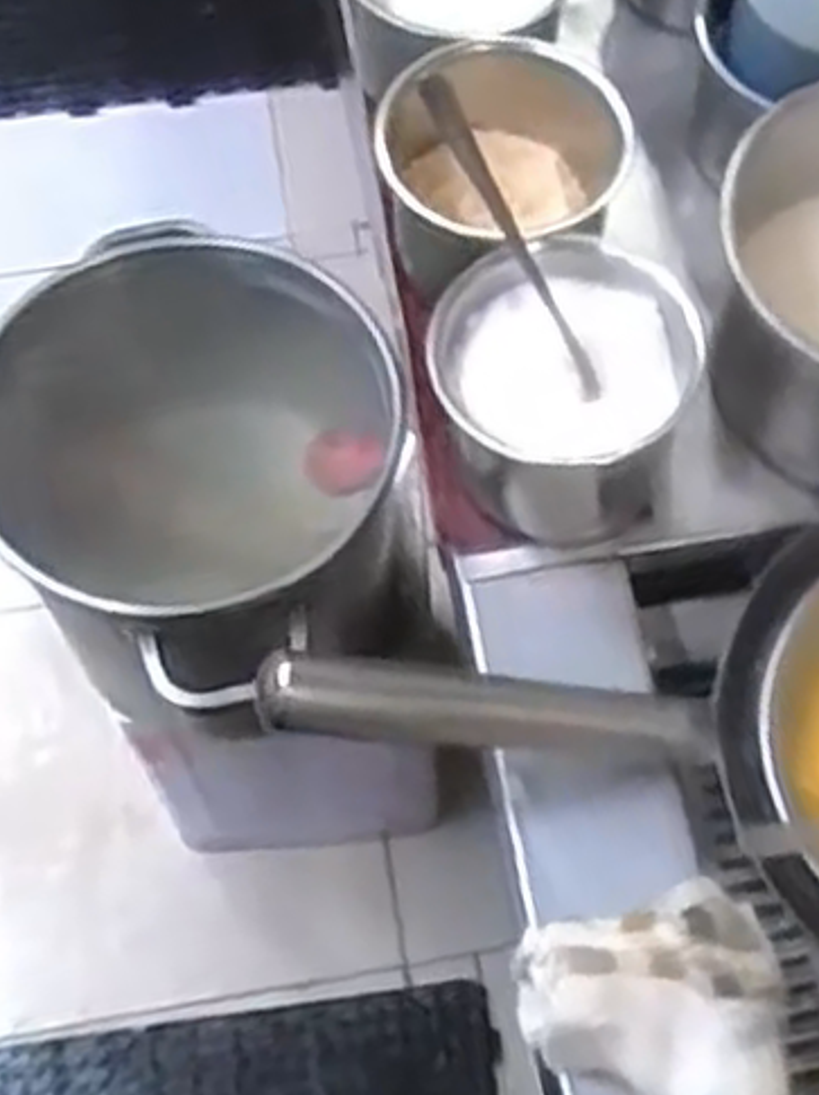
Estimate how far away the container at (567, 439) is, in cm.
74.7
